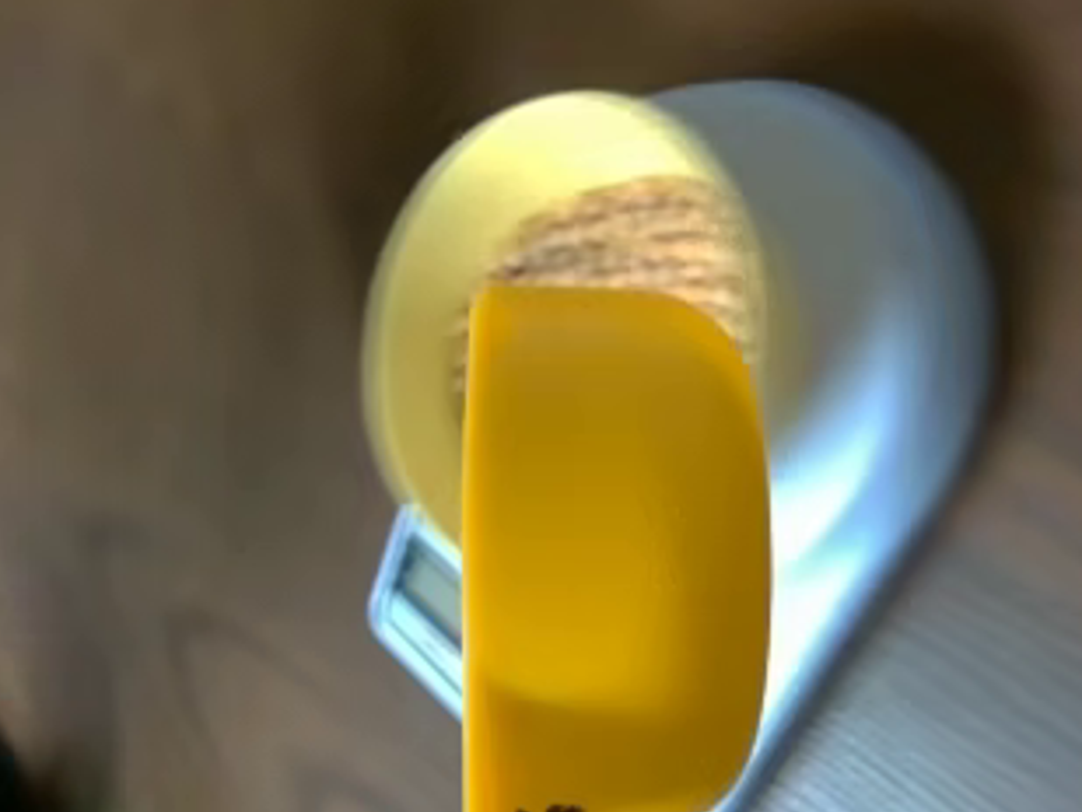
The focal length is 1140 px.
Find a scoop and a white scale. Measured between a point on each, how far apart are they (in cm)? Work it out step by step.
Scoop: pixel (614, 439), depth ≈ 10.9 cm
White scale: pixel (870, 386), depth ≈ 26.6 cm
Offset in the image plane ≈ 8.7 cm
Depth offset = 26.6 - 10.9 = 15.7 cm
Distance = √(offset in the image plane² + depth offset²) = √(8.7² + 15.7²) = 17.9 cm
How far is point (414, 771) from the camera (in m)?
0.428
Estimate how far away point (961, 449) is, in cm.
27.8
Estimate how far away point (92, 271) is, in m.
0.582
